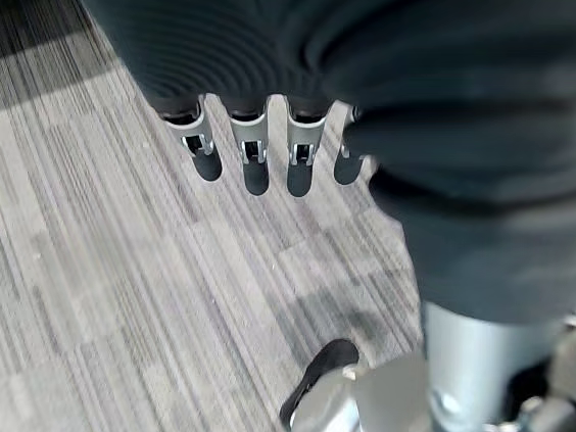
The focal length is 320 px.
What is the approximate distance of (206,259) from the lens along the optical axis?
0.568m

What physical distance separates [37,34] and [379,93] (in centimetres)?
90.5

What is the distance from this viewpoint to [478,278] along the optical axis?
79 mm

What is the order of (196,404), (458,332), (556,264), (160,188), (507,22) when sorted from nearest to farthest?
(507,22)
(556,264)
(458,332)
(196,404)
(160,188)

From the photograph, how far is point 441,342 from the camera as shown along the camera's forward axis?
0.103 metres

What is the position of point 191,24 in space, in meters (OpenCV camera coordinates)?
(-0.017, -0.035, 0.061)

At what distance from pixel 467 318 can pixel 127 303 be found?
22.17 inches

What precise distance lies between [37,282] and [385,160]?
2.157 ft

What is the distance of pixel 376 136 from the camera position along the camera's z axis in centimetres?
6.3

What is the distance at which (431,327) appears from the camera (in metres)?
0.104

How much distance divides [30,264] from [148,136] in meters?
0.307

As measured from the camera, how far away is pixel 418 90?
0.174ft

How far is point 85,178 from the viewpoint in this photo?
1.964ft

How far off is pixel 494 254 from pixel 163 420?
1.883 feet

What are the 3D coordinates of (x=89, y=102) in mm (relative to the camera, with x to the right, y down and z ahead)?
(-392, -222, 649)

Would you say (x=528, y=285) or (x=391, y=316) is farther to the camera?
(x=391, y=316)

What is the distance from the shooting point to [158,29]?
0.063m

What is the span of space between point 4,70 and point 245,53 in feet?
2.800

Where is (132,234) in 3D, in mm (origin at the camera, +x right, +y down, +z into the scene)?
(-279, 34, 572)

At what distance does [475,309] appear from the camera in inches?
3.39

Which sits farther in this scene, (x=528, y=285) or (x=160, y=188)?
(x=160, y=188)

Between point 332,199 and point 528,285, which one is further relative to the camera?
point 332,199

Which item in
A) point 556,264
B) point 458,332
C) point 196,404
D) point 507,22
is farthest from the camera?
point 196,404
